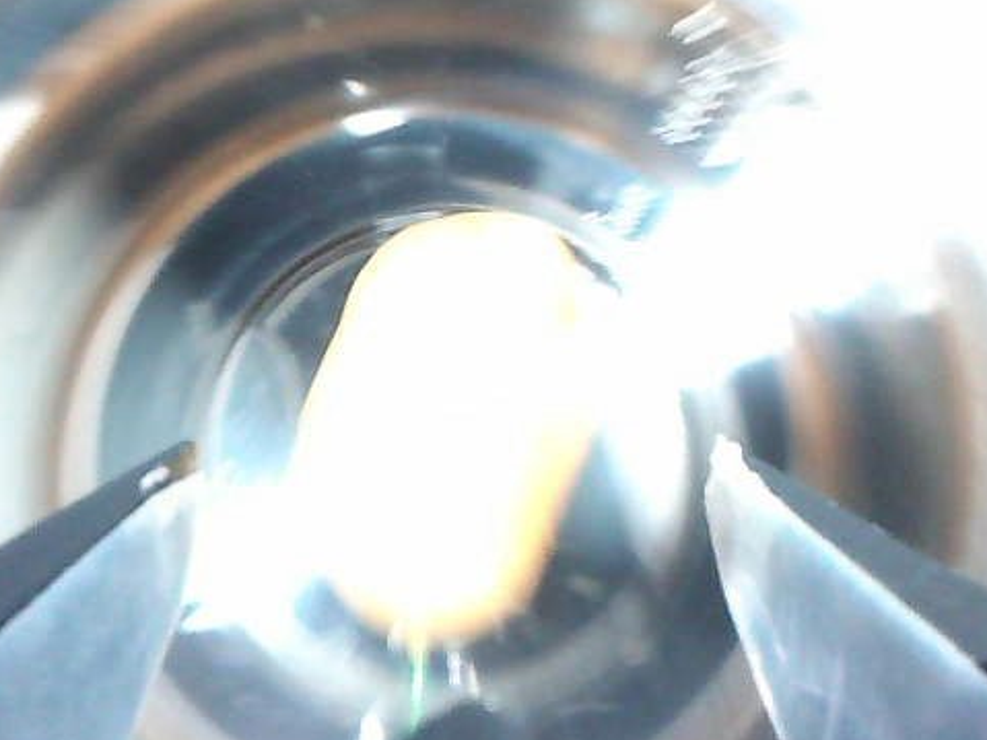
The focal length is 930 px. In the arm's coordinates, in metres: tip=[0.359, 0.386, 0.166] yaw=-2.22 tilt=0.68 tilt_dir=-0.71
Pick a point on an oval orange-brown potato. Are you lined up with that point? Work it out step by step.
Oval orange-brown potato: at (441, 411)
Going straight down, the gripper lands at: (440, 497)
Gap right in the picture ≈ 0.000 m
Gap up in the picture ≈ 0.016 m
Picture right, in the arm's axes = (cos(yaw), sin(yaw)) = (cos(-2.22), sin(-2.22)) = (-0.605, -0.797)
Picture up, in the arm's axes = (-sin(yaw), cos(yaw)) = (0.797, -0.605)
Move = gap right × picture right + gap up × picture up = 0.000 × (-0.605, -0.797) + 0.016 × (0.797, -0.605) = (0.013, -0.010) m
New position = tip + move = (0.359, 0.386) + (0.013, -0.010) = (0.372, 0.376) m
Length of the move = √(0.013² + (-0.010)²) = 0.016 m
Lined up (within 0.02 m)? 0.016 < 0.02, so yes
